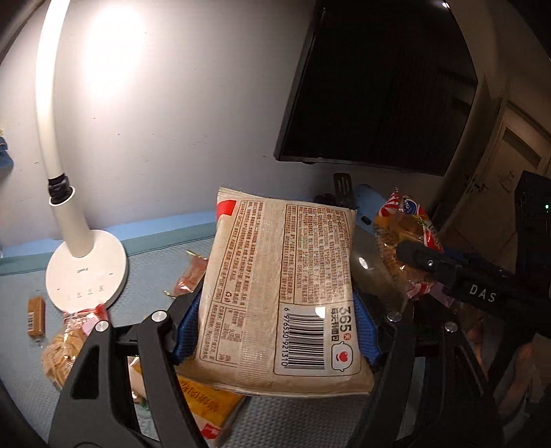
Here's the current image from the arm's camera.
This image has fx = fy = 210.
Locate a beige bread pack with one point. x=282, y=296
please estimate depth for pixel x=109, y=104
Reply in plain English. Maybe 193 mm.
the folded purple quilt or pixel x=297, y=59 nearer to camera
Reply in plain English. I can't spot any folded purple quilt.
What depth would a depth sensor at the camera report for pixel x=334, y=241? Reply in plain English. I'd say 116 mm.
